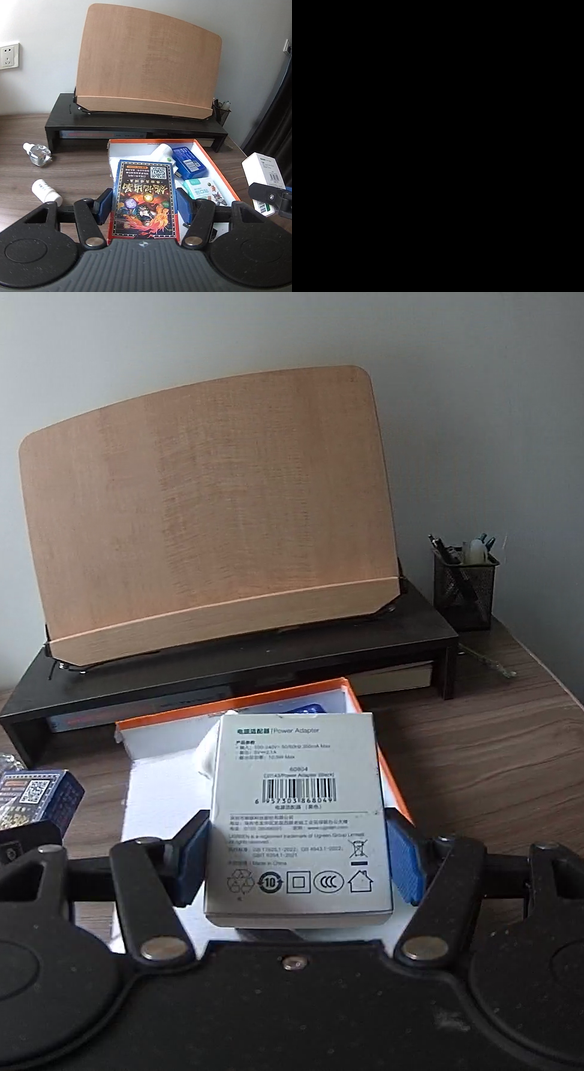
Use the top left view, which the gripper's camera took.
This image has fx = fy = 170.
The surface at (102, 66) — depth, in m? Digits only. 0.352
I need to know if the blue card box @ (145, 195) is closer than 0.068m to the camera. True or false? False
From this vantage point, how far off is the white plug @ (163, 151), in m? Digits only. 0.356
Looking at this photo, what's the depth of the surface at (255, 58), in m? Digits only. 0.551
Measured from the camera, is the small white bottle @ (45, 191) farther than the black riser @ (123, 125)? True or false? False
Q: distance between the blue card box @ (145, 195) and the black riser @ (123, 125), in m? Digits only. 0.250
